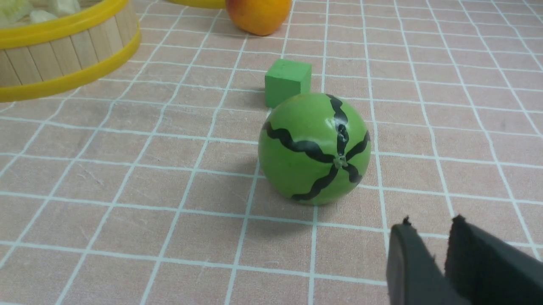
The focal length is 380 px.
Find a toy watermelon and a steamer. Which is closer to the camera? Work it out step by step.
Toy watermelon: at (313, 148), depth ≈ 23.0 cm
Steamer: at (63, 46), depth ≈ 36.9 cm
Depths: 23.0 < 36.9
Answer: toy watermelon
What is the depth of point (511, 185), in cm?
29.8
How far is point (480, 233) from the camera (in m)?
0.11
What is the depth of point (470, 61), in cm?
44.6
